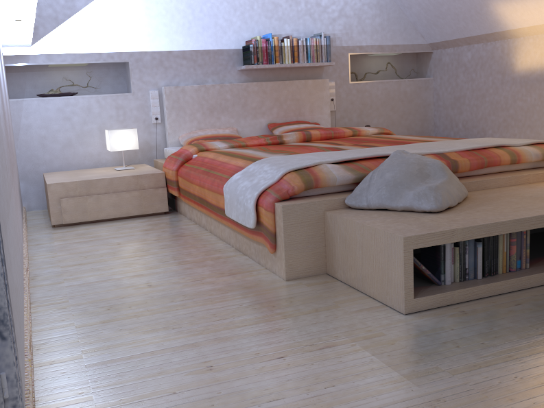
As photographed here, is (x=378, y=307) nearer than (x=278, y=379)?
No

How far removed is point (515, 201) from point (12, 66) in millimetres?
4295

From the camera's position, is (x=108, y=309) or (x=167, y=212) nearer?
(x=108, y=309)

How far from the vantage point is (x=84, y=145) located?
5.30 meters

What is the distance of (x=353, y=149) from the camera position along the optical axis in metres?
3.62

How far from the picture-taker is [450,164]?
3192 mm

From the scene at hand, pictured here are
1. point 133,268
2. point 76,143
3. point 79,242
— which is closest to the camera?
point 133,268

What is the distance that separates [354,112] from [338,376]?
4.70 m

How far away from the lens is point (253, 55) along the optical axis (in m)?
5.54

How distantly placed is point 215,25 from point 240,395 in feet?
14.6

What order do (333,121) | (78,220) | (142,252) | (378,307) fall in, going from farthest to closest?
1. (333,121)
2. (78,220)
3. (142,252)
4. (378,307)

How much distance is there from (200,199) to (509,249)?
2.02 meters

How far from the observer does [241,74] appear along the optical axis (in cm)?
575

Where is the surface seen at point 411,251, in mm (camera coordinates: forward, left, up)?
(2288, -525, -178)

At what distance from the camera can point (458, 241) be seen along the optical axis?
236 centimetres

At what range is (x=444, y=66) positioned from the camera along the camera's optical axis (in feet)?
20.9

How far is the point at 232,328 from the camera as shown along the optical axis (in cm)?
228

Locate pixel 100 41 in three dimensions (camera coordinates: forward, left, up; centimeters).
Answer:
(523, 148, 140)

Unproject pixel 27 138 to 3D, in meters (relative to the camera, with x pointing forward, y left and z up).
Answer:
(5.12, 2.06, 0.56)

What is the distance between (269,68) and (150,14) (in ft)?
4.00

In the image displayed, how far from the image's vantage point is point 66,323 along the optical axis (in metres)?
2.42

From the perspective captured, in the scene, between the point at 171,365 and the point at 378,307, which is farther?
the point at 378,307

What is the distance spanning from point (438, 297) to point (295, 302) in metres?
0.57
